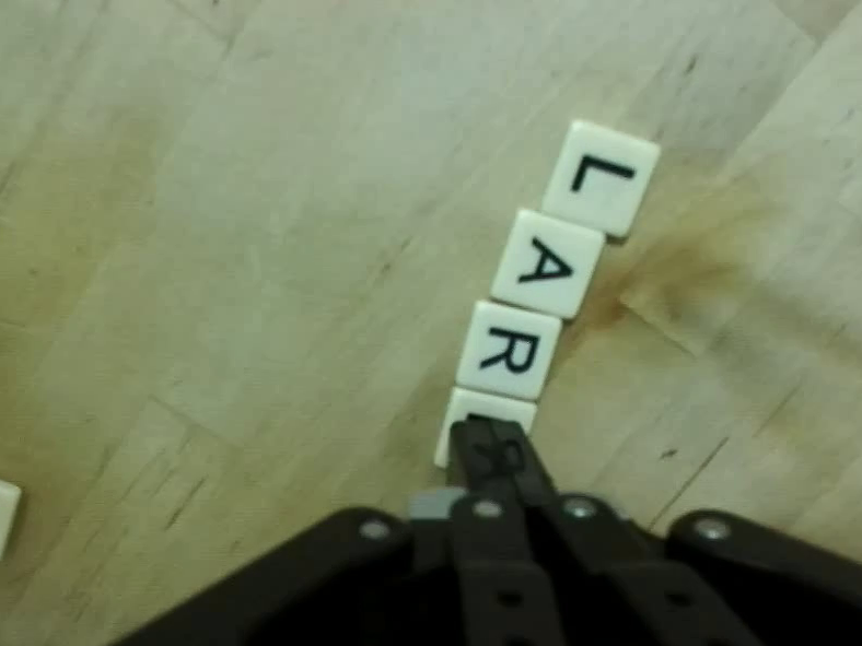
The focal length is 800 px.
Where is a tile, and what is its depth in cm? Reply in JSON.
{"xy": [606, 165], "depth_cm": 15.9}
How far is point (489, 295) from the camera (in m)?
0.169
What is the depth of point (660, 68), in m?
0.156
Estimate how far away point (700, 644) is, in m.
0.089
